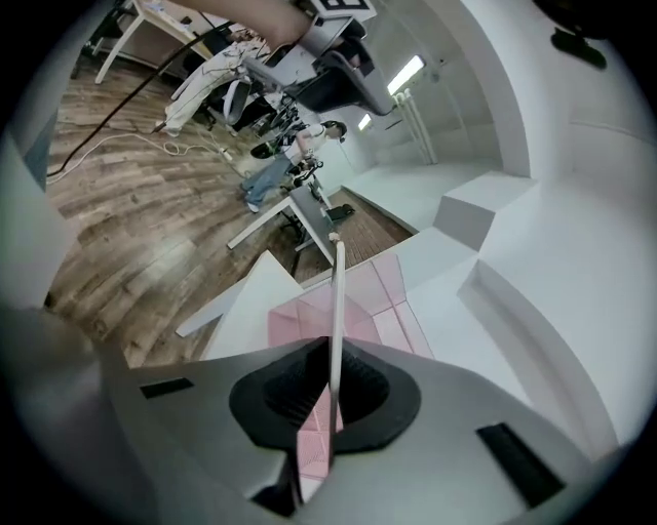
From the viewpoint of this photo, pixel (342, 229) is 2.30 metres away.
Pixel (465, 282) is at a depth of 0.64 metres.
The straight-line distance between pixel (238, 178) and pixel (342, 229) is 1.71 metres.
The depth at pixel (394, 241) is 1.36 metres.
Of the two, pixel (373, 160) and pixel (238, 178), the farther is pixel (373, 160).
